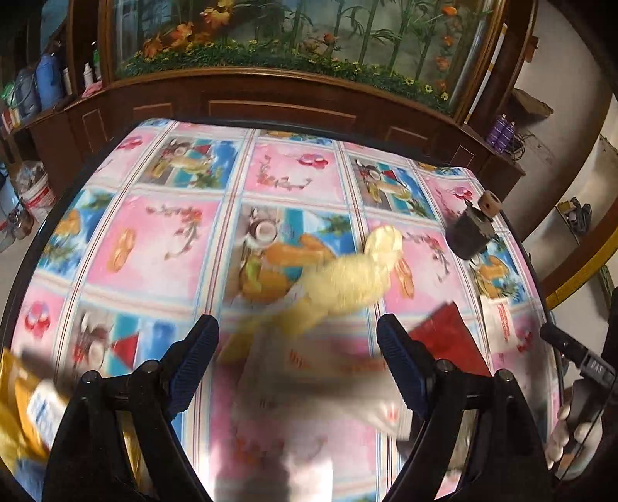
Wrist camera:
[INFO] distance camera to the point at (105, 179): 0.231 meters.
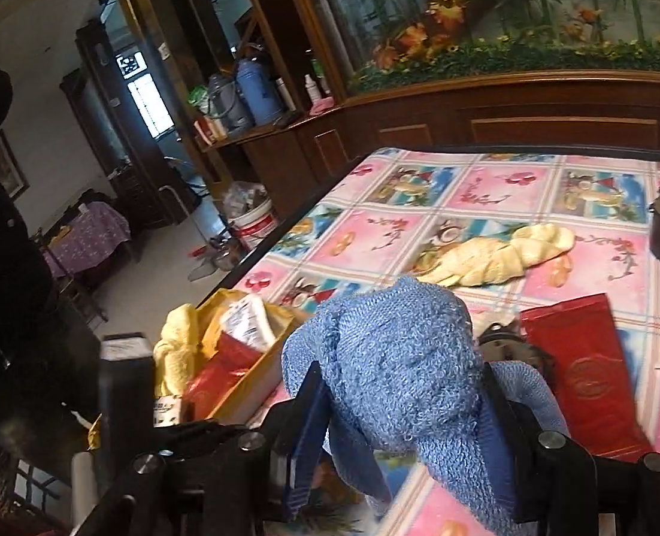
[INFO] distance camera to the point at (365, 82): 1.371 meters.
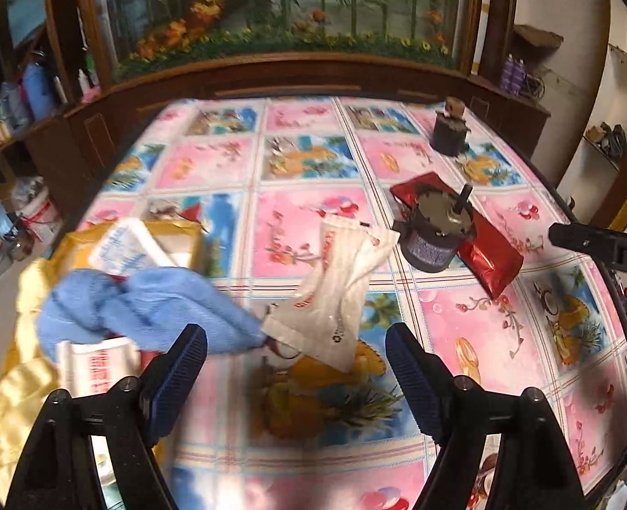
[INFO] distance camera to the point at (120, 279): 0.185 meters.
